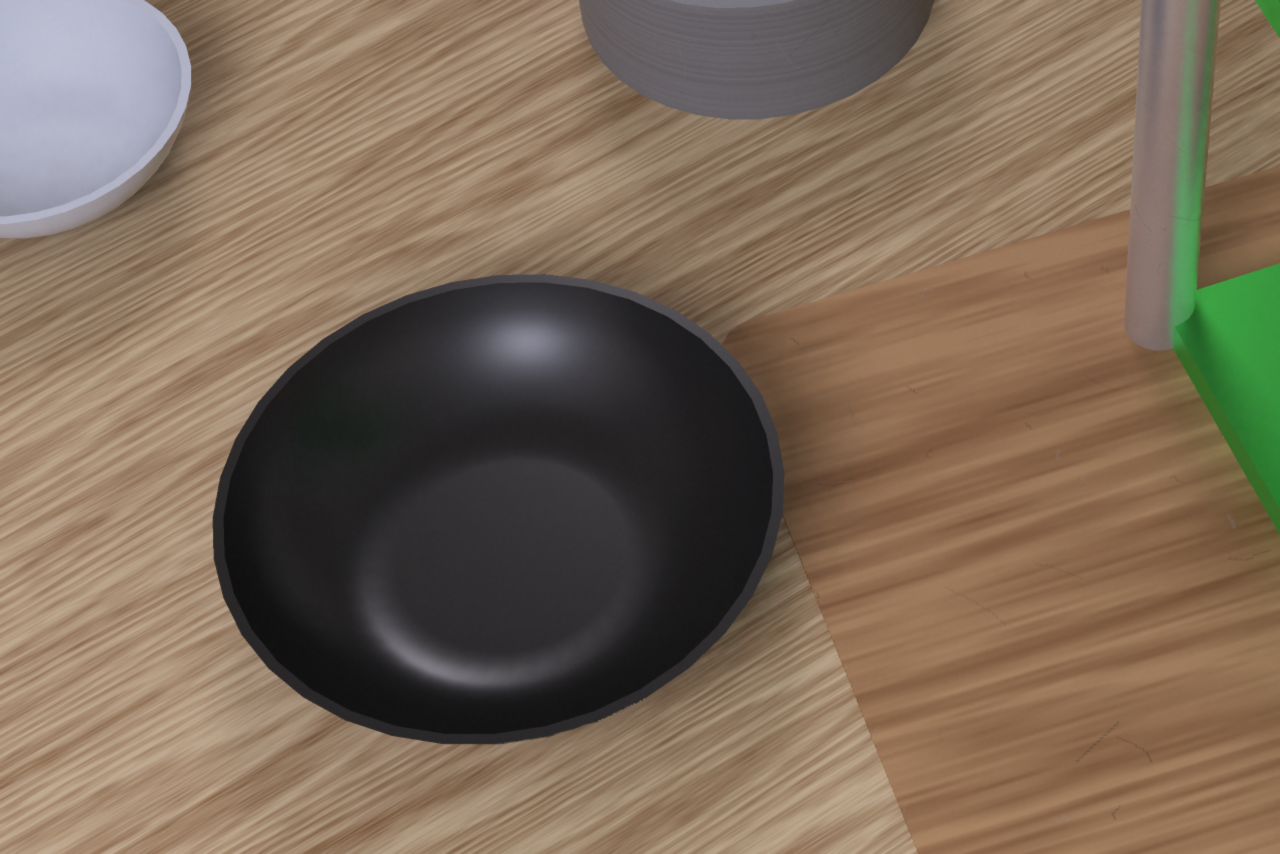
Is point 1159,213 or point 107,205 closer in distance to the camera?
point 1159,213

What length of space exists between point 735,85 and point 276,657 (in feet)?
0.793

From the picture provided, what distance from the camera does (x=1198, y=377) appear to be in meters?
0.794

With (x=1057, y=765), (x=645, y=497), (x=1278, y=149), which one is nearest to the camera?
(x=1057, y=765)

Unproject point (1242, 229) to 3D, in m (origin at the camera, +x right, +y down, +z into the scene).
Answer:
(0.176, -0.058, 0.833)

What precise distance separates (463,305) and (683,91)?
0.377 feet

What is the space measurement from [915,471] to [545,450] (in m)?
0.104

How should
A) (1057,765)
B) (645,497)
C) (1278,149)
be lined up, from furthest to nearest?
(1278,149) > (645,497) > (1057,765)

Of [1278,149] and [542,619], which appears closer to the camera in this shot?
[542,619]

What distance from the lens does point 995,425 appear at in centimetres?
79.9

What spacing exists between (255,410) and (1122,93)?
0.284 meters

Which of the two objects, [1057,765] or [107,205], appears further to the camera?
[107,205]

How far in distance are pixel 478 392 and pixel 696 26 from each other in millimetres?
132

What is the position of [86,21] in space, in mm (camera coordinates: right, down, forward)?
(-176, -129, 907)

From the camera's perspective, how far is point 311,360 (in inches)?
31.45

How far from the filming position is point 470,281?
0.810m

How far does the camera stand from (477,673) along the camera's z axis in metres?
0.763

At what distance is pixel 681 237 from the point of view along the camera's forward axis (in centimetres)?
85.4

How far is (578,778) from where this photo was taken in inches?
29.35

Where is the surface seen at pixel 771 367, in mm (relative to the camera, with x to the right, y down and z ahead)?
(38, -17, 820)

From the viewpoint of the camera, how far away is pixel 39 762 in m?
0.765

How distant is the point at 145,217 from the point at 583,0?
0.498 ft

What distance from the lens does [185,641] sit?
78.4cm
